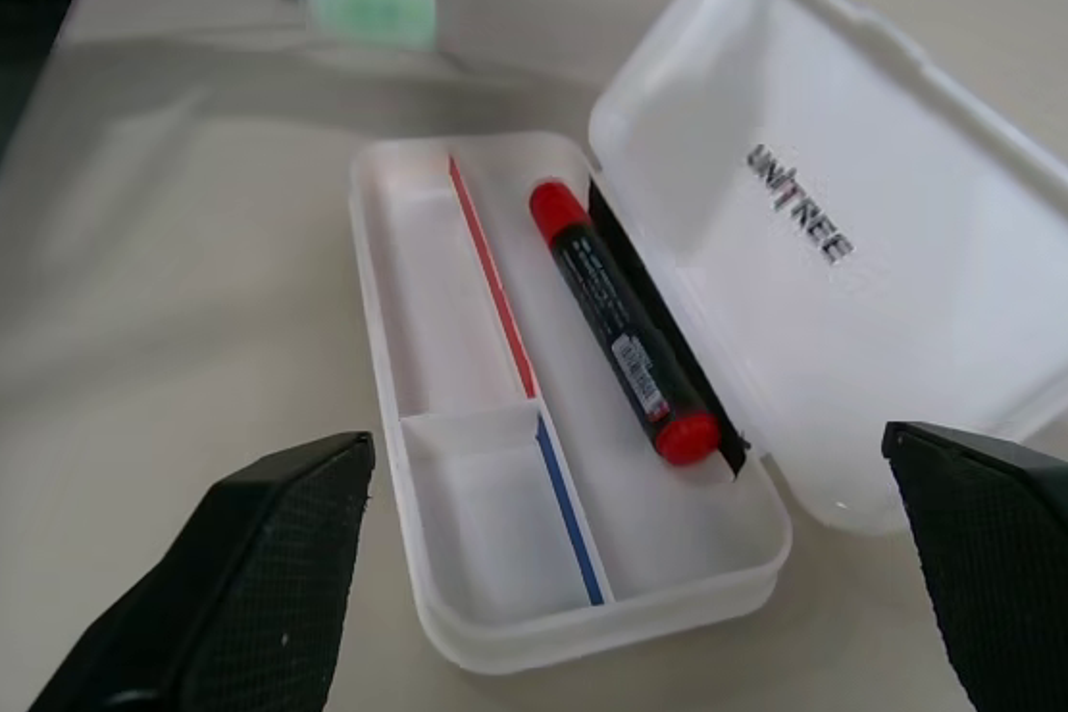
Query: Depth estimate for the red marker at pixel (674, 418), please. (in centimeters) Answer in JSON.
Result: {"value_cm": 19}
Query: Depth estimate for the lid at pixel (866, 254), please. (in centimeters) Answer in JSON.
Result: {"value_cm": 18}
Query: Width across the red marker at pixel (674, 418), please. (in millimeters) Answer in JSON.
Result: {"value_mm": 15}
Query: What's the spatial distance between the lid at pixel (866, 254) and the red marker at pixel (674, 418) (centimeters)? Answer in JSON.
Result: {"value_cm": 6}
